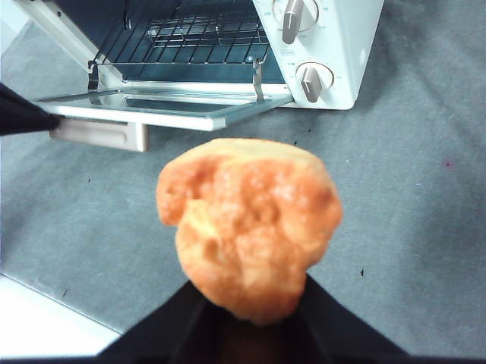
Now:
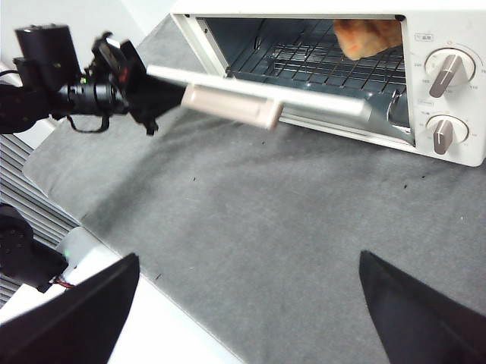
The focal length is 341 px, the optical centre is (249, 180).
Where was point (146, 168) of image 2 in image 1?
[34, 180]
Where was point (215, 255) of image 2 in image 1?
[123, 255]
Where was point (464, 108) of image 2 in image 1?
[321, 52]
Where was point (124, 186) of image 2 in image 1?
[13, 204]
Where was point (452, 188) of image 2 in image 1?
[335, 135]
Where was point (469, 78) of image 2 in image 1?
[315, 18]
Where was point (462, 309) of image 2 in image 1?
on the gripper
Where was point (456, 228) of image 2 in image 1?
[344, 171]
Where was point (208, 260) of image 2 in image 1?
[116, 261]
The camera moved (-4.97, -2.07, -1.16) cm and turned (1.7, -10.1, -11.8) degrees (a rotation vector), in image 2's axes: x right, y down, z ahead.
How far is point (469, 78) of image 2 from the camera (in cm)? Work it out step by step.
Same point in image 1: (315, 18)
Lens distortion: small
Without the rotation = (315, 18) rotated by (-1.7, 10.1, 11.8) degrees = (412, 45)
Disparity in x = 412 - 469 = -57 px
Pixels from centre = 412 - 249 = 163 px
Depth = (focal length · move right - pixels from centre · move ahead) / disparity = (341 · (-4.97) - 163 · (-1.16)) / (-57) = (-1694.77 - (-189.08)) / (-57) = -1505.69 / (-57) = 26.4 cm
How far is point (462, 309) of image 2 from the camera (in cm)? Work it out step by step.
Same point in image 1: it moves with the camera, so can't triangulate
Depth ≈ 8.1 cm
